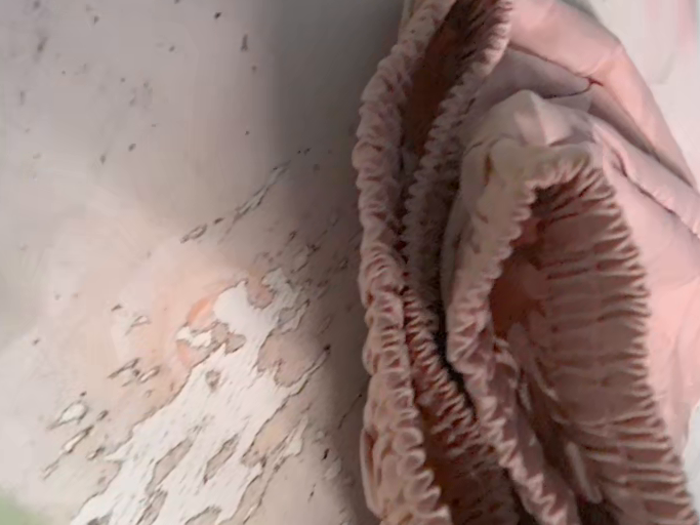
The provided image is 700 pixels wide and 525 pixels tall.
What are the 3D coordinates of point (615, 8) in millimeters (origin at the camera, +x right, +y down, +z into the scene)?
(129, -114, 315)

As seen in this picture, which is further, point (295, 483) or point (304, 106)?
point (295, 483)

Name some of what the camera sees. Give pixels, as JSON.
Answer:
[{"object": "salmon-pink shorts", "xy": [527, 308]}]

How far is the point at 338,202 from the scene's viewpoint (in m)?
0.207

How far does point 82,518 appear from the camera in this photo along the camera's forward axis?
172 mm

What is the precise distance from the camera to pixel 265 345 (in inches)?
7.94

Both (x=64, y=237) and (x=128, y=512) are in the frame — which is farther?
(x=128, y=512)

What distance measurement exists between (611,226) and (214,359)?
0.106 meters

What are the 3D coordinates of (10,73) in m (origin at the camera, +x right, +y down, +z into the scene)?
(-0.063, -0.034, 0.136)

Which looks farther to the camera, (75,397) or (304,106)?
(304,106)

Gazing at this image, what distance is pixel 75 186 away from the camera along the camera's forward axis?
150mm

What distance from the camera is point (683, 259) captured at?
13.70 inches

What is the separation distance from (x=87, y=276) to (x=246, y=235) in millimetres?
42

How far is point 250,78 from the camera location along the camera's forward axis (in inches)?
6.83

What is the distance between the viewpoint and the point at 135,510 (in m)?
0.184

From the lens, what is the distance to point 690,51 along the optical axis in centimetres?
41.1

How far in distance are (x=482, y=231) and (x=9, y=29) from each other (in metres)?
0.099

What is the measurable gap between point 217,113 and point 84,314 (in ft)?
0.171
